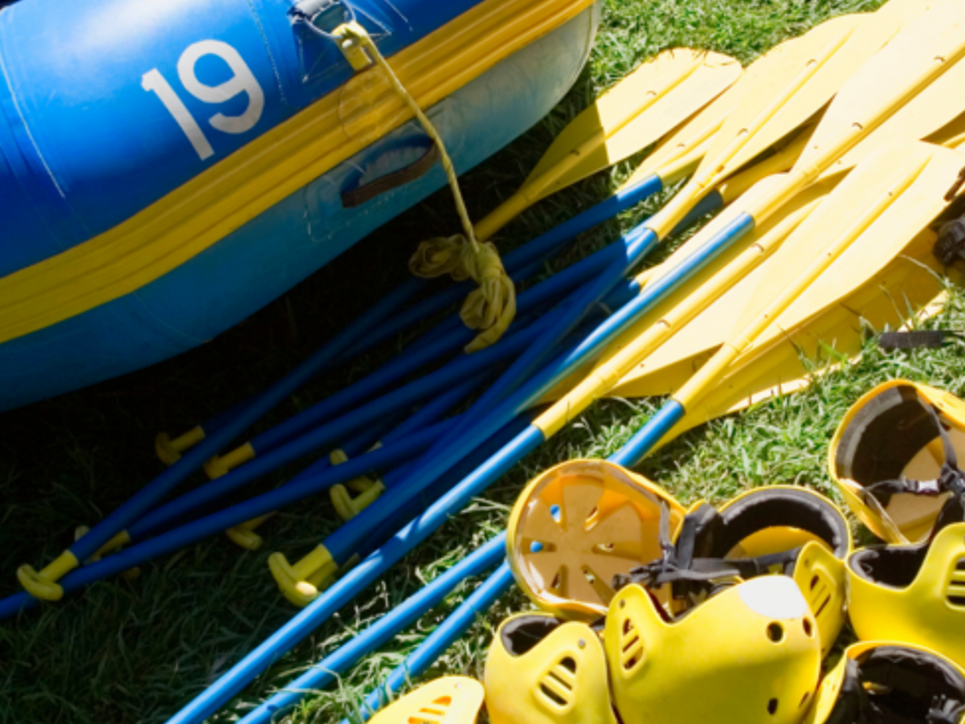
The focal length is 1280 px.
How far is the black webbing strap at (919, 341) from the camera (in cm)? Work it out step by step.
Opposite edges: (877, 340), (951, 336)
Actual size ≈ 15.7 cm
Size in pixels = √((951 - 877)² + (340 - 336)²) = 74 px
Depth = focal length · actual size / size in pixels = 1280 · 15.7 / 74 = 271.6 cm
